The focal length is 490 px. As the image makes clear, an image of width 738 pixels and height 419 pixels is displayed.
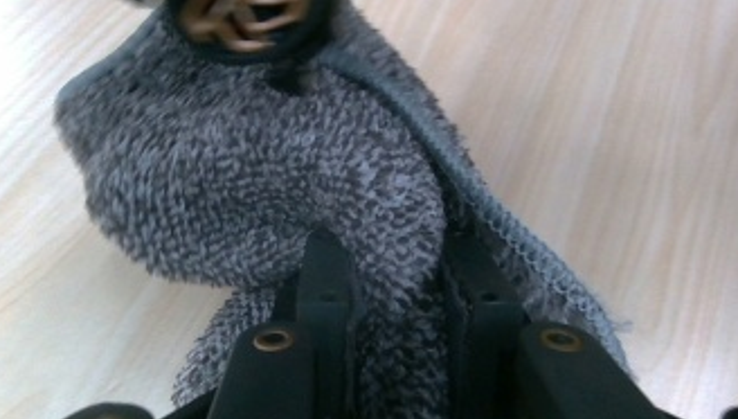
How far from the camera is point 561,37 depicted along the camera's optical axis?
0.237 m

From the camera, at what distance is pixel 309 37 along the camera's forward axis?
0.248ft

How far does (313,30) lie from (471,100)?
14.7 centimetres

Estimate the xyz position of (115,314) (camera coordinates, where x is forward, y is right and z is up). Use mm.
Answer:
(149, -81, -33)

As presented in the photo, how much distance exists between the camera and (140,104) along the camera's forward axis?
0.094 meters

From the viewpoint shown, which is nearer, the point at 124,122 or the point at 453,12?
the point at 124,122

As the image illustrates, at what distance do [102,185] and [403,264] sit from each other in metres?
0.058

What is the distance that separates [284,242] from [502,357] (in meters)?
0.045

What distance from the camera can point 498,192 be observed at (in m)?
0.193

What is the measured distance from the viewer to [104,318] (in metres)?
0.148

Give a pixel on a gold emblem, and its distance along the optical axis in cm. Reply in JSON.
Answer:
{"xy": [239, 1], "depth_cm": 6.6}

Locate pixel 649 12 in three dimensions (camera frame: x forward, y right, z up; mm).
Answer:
(255, 139, 98)

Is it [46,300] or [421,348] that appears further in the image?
[46,300]

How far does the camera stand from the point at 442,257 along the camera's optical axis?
0.269 ft

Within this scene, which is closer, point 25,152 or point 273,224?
point 273,224

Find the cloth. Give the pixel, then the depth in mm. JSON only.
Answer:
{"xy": [246, 174], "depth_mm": 86}

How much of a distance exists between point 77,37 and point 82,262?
97mm

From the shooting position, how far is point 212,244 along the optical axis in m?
0.092

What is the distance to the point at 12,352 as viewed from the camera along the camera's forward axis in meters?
0.139
